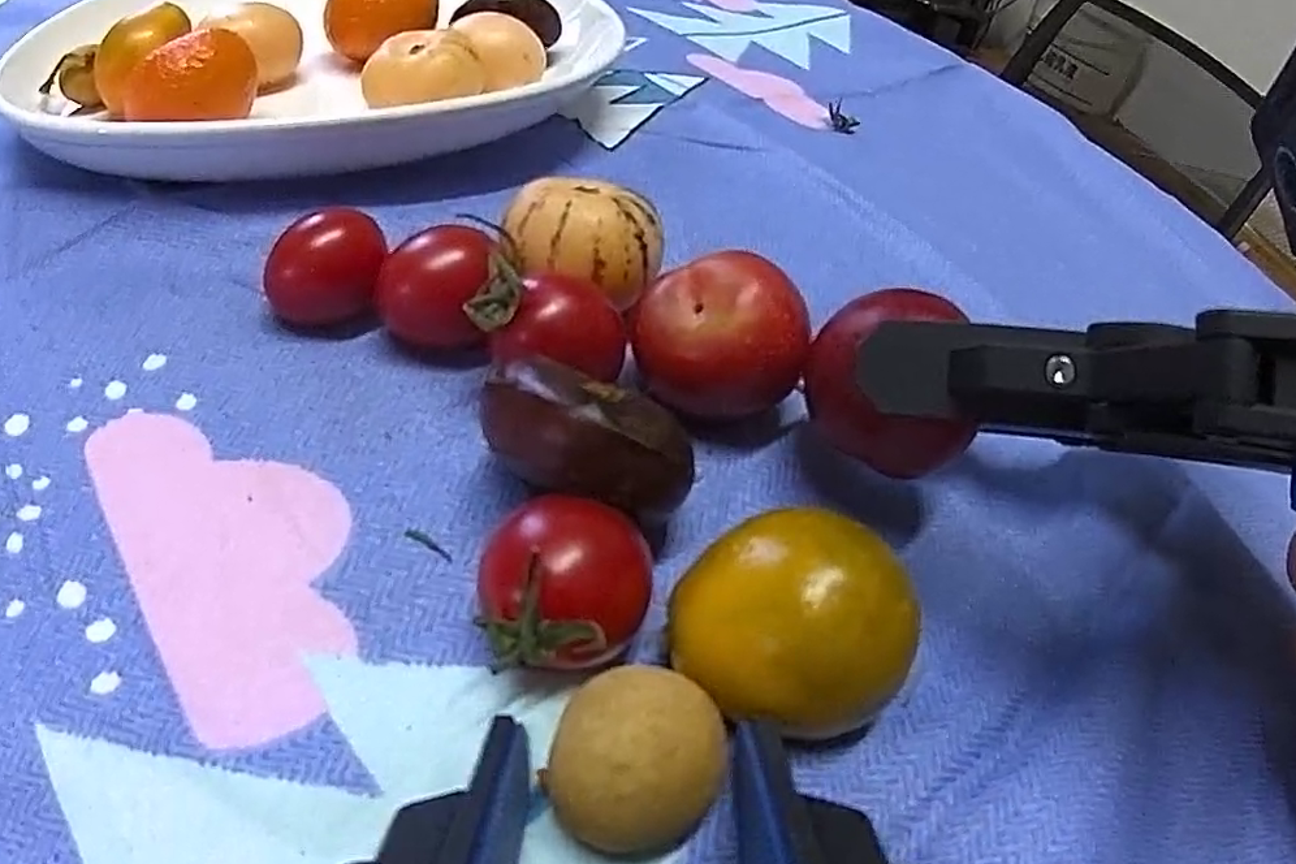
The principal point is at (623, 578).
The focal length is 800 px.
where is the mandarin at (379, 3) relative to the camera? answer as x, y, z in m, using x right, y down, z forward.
(-0.095, -0.203, 0.247)
